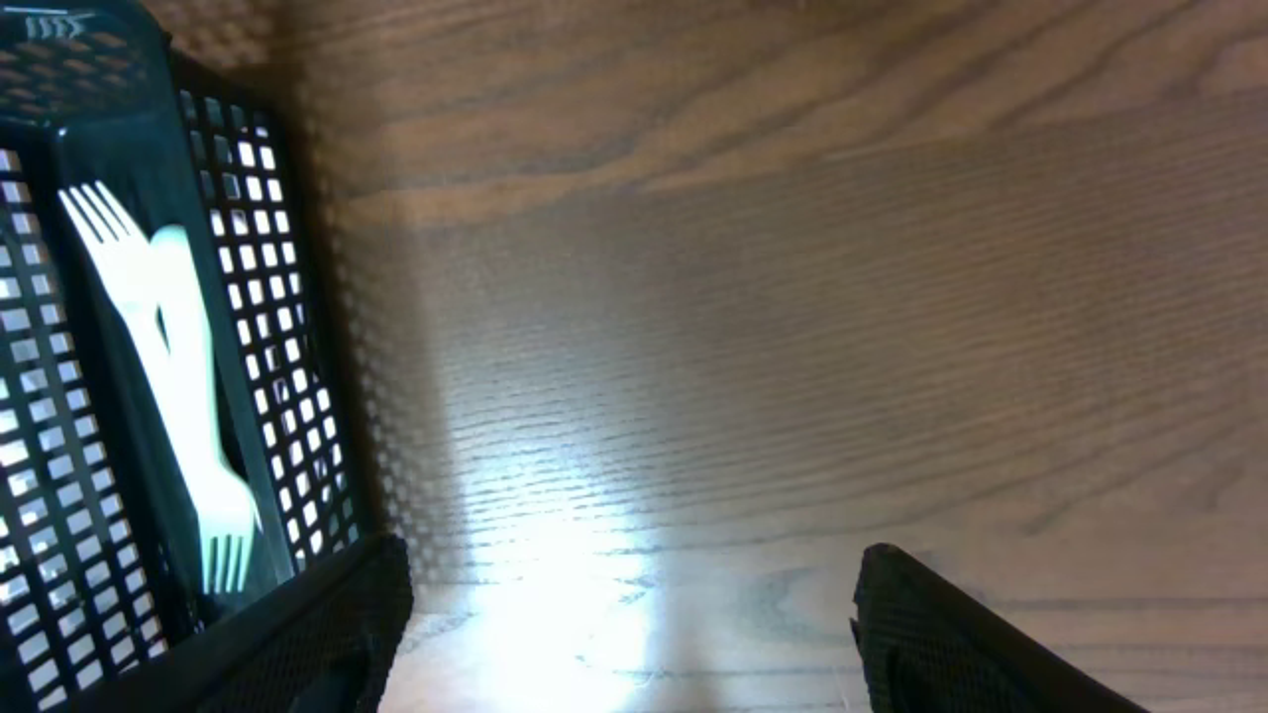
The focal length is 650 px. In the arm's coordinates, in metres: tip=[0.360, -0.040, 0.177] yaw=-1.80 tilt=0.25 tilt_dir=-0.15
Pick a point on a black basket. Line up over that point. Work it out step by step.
Black basket: at (121, 117)
Going straight down, the gripper lands at: (639, 356)
Error right in the image ≈ -0.216 m
Error up in the image ≈ 0.101 m
Image right, in the arm's axes = (cos(yaw), sin(yaw)) = (cos(-1.80), sin(-1.80)) = (-0.227, -0.974)
Image up, in the arm's axes = (-sin(yaw), cos(yaw)) = (0.974, -0.227)
Move = error right · image right + error up · image up = -0.216 · (-0.227, -0.974) + 0.101 · (0.974, -0.227) = (0.147, 0.187) m
Target = tip + move = (0.360, -0.040) + (0.147, 0.187) = (0.507, 0.147) m
Distance to move = √(0.147² + 0.187²) = 0.238 m
Lined up before the move (within 0.02 m)? 0.238 ≥ 0.02, so no
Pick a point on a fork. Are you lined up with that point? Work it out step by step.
Fork: at (147, 274)
Going straight down, the gripper lands at: (639, 356)
Error right in the image ≈ -0.211 m
Error up in the image ≈ 0.036 m
Image right, in the arm's axes = (cos(yaw), sin(yaw)) = (cos(-1.80), sin(-1.80)) = (-0.227, -0.974)
Image up, in the arm's axes = (-sin(yaw), cos(yaw)) = (0.974, -0.227)
Move = error right · image right + error up · image up = -0.211 · (-0.227, -0.974) + 0.036 · (0.974, -0.227) = (0.083, 0.197) m
Target = tip + move = (0.360, -0.040) + (0.083, 0.197) = (0.443, 0.157) m
Distance to move = √(0.083² + 0.197²) = 0.214 m
Lined up (within 0.02 m)? 0.214 ≥ 0.02, so no
